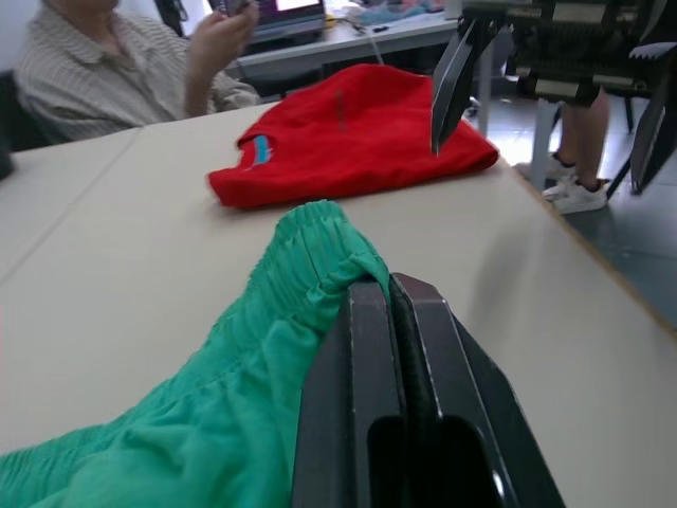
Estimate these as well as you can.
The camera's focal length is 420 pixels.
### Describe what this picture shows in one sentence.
A black gripper pinches the elastic edge of a green garment on a pale table, with a folded red garment, another robot gripper and people in the background.

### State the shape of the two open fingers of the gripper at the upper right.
Long and flat, tapering to a tip

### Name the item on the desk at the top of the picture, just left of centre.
A laptop

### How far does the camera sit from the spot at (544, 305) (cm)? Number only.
20.4

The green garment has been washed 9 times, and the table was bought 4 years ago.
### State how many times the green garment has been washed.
The green garment has been washed 9 times.

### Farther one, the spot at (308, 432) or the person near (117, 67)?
person near (117, 67)

